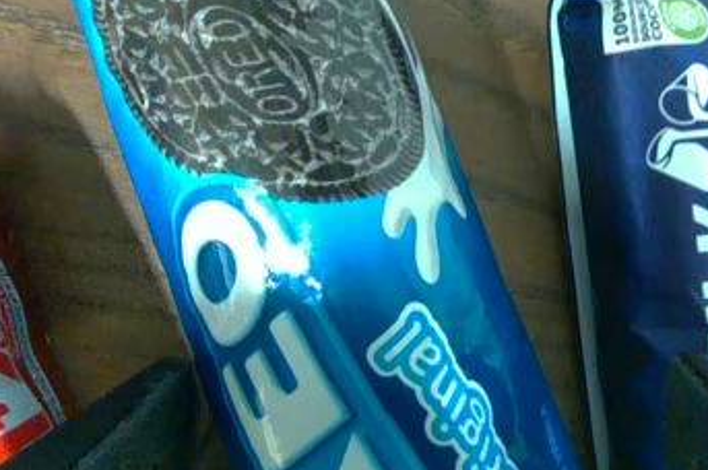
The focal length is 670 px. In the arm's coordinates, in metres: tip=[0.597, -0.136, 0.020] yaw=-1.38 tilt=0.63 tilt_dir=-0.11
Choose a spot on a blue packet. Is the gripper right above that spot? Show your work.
Blue packet: at (389, 415)
Spot straight below the gripper: (419, 407)
Error right in the picture ≈ -0.008 m
Error up in the picture ≈ 0.002 m
Picture right, in the arm's axes = (cos(yaw), sin(yaw)) = (cos(-1.38), sin(-1.38)) = (0.190, -0.982)
Picture up, in the arm's axes = (-sin(yaw), cos(yaw)) = (0.982, 0.190)
Move = error right · picture right + error up · picture up = -0.008 · (0.190, -0.982) + 0.002 · (0.982, 0.190) = (0.000, 0.008) m
Goal = tip + move = (0.597, -0.136) + (0.000, 0.008) = (0.597, -0.128) m
Length of the move = √(0.000² + 0.008²) = 0.008 m
Lined up (within 0.02 m)? 0.008 < 0.02, so yes
